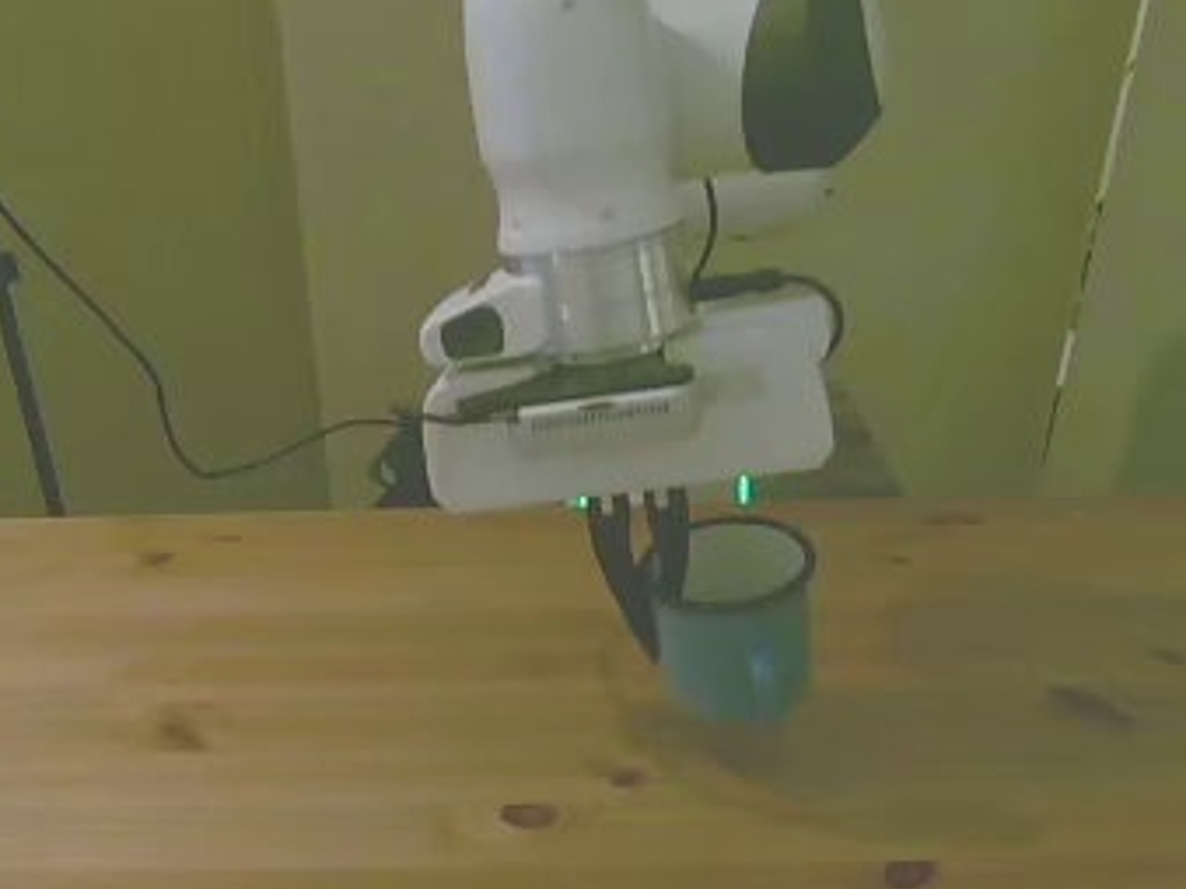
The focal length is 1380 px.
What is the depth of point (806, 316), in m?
0.641
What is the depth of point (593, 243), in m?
0.620
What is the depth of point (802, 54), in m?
0.614
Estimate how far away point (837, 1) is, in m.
0.615
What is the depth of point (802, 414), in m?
0.647
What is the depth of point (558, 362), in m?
0.661
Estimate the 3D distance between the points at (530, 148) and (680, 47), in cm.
10.3
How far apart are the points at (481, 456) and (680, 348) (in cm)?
11.2
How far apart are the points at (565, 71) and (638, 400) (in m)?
0.157
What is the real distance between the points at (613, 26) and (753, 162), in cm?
11.9
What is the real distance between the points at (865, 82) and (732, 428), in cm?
16.6
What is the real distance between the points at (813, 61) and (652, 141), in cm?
8.4
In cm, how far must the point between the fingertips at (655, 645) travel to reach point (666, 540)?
6.7
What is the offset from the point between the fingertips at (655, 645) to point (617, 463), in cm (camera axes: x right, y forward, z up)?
-2.7, -5.9, 9.1
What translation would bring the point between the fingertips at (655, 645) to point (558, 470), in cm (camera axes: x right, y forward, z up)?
-5.6, -5.2, 8.8
